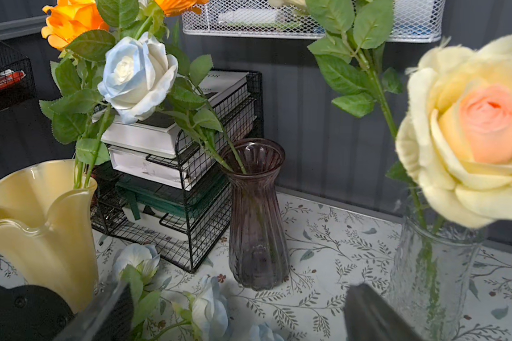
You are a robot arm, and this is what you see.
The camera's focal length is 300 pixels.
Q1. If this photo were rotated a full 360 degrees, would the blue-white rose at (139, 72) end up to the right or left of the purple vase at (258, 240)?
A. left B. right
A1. A. left

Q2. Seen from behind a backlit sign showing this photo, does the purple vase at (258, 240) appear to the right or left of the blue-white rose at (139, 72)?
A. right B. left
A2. B. left

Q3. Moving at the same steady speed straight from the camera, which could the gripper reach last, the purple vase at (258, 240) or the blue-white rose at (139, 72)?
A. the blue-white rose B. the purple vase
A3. B. the purple vase

